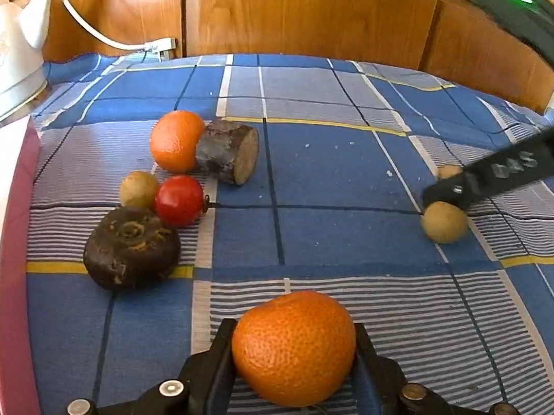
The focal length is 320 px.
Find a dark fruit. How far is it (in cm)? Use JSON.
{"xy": [132, 249], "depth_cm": 11.3}
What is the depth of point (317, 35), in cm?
39.1
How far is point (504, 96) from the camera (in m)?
0.482
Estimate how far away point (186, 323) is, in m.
0.120
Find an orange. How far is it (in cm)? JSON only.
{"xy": [295, 344], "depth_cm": 8.8}
